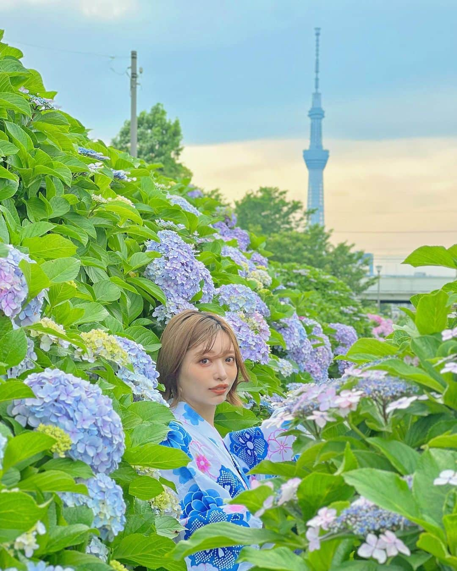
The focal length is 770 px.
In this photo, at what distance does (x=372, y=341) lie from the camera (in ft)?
5.84

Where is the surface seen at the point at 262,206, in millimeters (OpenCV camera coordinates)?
(2351, -5381, 52562)

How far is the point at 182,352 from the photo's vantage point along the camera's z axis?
3041 millimetres

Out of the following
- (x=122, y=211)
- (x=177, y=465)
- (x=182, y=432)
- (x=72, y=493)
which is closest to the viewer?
(x=72, y=493)

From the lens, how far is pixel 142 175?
4.65 meters

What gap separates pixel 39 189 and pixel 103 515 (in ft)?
6.18

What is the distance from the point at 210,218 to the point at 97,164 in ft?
4.10

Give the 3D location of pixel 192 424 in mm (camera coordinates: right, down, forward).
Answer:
(-138, 528, 2936)

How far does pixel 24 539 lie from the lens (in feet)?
4.84

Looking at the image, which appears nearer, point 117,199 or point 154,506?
point 154,506

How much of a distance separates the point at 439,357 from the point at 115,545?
1075 millimetres

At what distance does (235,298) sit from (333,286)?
6067 millimetres

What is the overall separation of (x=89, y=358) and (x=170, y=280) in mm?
1298

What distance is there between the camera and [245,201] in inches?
2082

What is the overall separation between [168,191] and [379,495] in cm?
423

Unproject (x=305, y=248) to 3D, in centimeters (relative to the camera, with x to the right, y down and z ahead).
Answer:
(421, -202, 4200)

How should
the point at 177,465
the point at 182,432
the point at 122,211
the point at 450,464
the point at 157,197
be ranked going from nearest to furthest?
1. the point at 450,464
2. the point at 177,465
3. the point at 182,432
4. the point at 122,211
5. the point at 157,197

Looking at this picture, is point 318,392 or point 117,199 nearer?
point 318,392

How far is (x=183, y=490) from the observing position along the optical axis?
8.63ft

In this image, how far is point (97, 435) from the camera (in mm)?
1794

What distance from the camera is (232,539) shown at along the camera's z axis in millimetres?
1431

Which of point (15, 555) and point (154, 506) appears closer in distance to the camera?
point (15, 555)

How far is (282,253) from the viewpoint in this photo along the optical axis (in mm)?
41188
